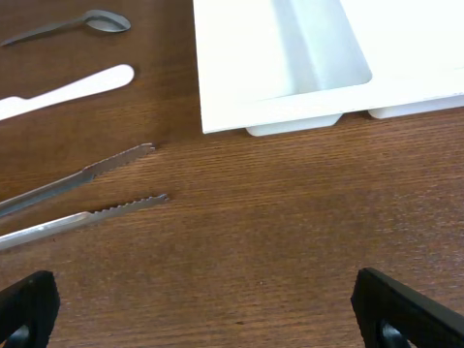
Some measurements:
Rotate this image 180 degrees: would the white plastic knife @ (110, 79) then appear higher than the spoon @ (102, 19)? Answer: yes
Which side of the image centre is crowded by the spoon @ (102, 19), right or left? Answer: left
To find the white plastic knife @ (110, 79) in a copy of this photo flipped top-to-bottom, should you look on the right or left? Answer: left
